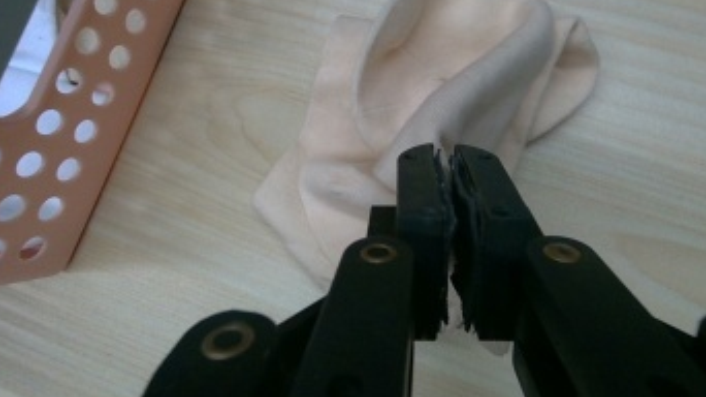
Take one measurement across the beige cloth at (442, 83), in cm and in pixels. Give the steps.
Actual size ≈ 13.2 cm
Edge pixels: (254, 200), (552, 15)
Size in pixels = √((552 − 254)² + (200 − 15)²) = 351 px
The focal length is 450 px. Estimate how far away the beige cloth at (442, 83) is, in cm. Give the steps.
Distance = focal length × actual size ÷ size in pixels = 450 × 13.2 ÷ 351 = 16.9 cm
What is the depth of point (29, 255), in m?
0.161
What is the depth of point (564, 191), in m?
0.166
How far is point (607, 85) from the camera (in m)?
0.170
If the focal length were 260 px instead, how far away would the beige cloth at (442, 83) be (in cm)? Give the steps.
Distance = focal length × actual size ÷ size in pixels = 260 × 13.2 ÷ 351 = 9.8 cm
